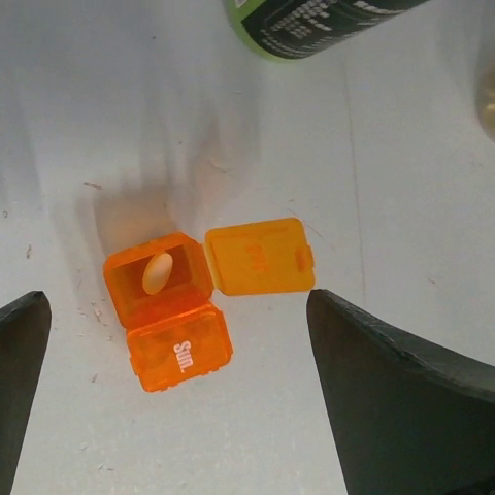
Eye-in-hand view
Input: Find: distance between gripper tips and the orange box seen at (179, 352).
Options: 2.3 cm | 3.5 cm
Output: 3.5 cm
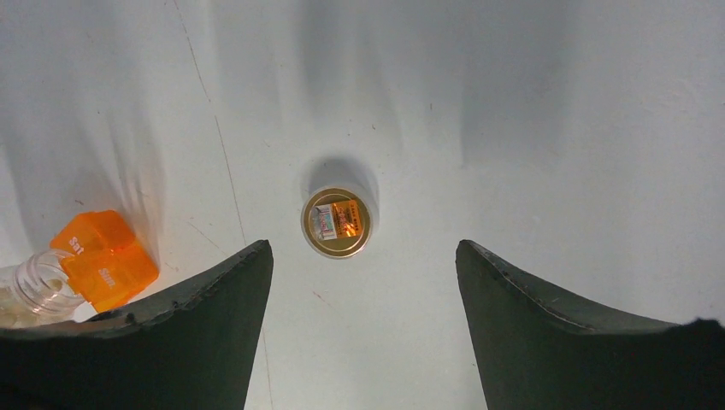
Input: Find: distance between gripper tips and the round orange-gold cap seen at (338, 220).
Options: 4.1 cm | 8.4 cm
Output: 4.1 cm
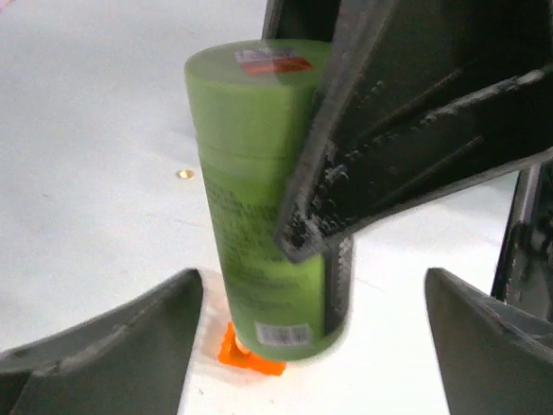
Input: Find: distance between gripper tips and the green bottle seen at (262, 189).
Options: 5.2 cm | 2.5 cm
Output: 5.2 cm
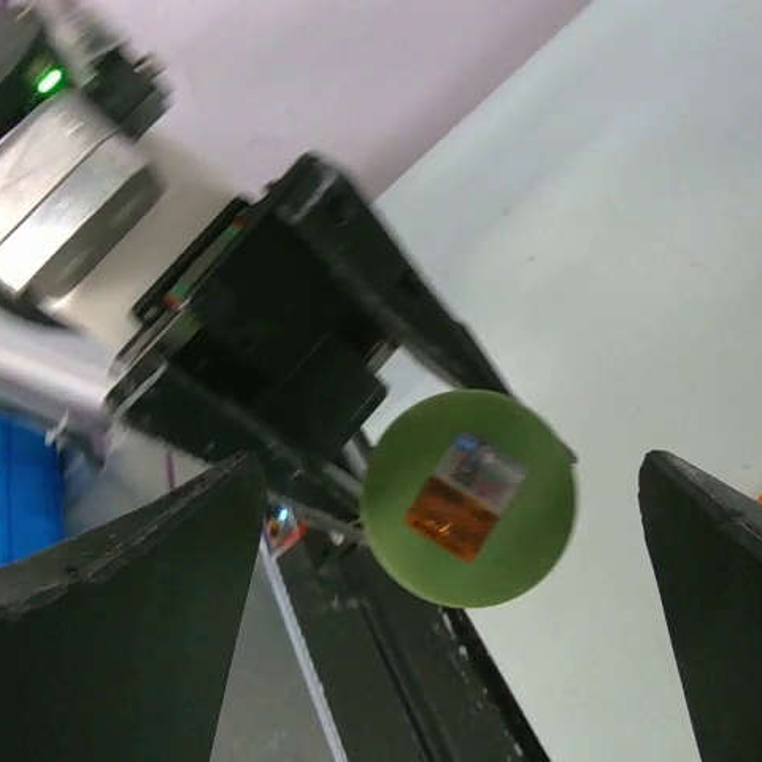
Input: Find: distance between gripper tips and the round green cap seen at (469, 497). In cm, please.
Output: 1.1 cm
